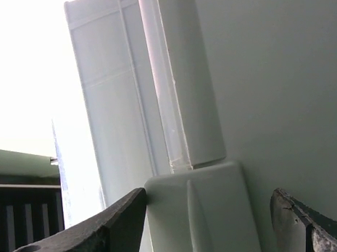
How far are the tips of the gripper jaws from the pale latch at (206, 248)? Answer: 2.7 cm
